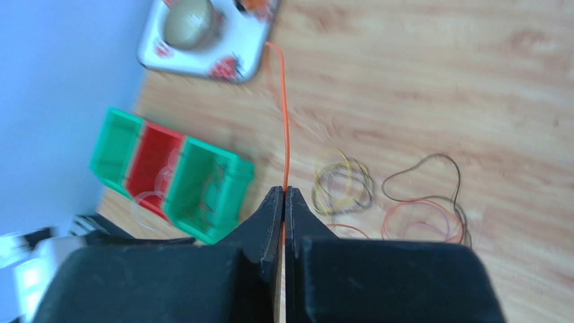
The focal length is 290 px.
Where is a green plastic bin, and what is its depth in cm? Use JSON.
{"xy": [214, 174], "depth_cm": 58.5}
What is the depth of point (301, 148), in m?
0.518
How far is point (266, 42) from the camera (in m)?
0.577
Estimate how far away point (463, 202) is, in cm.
40.4
